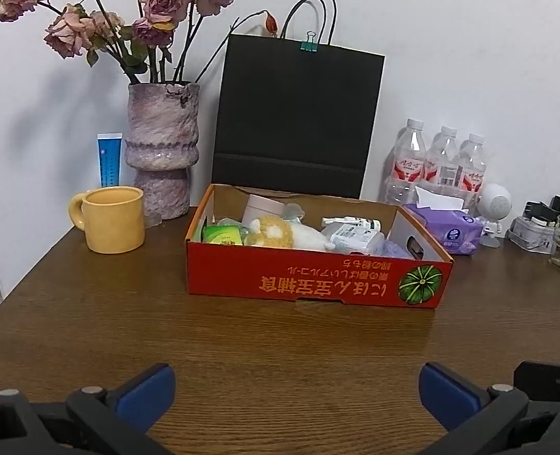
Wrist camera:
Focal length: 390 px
Camera-to-surface at 17,196 range? No need to be exact. 740 millimetres
For the surface at 516,451 and the surface at 10,313, which is farther from the camera? The surface at 10,313
Could you tell me how far apart the surface at 10,313 and the surface at 527,378 really are? No need to be exact. 495 millimetres
What's the distance from my viewpoint to the surface at 72,438? No need to be exact. 77 millimetres
